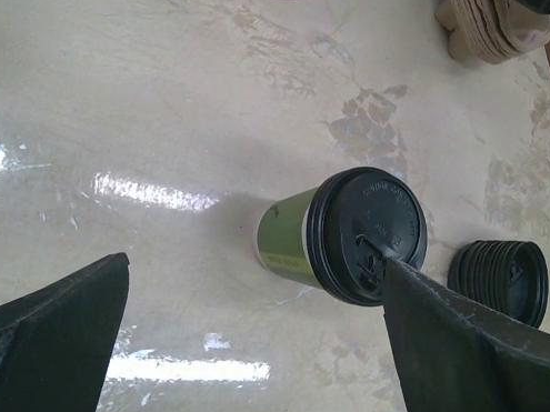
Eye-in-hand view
[INFO] distance, fingertips to the cup at x=326, y=238: 0.110 m.
